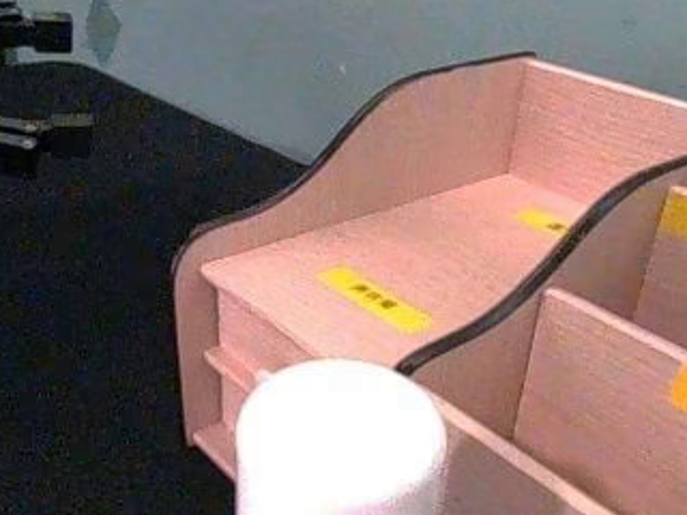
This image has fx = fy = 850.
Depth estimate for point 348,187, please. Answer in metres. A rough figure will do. 0.35 metres
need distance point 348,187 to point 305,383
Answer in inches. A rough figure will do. 9 inches
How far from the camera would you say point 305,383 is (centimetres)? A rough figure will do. 13 centimetres
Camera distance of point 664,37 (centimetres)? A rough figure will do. 43 centimetres
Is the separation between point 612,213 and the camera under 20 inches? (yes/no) yes
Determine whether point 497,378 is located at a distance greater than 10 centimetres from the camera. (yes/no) yes
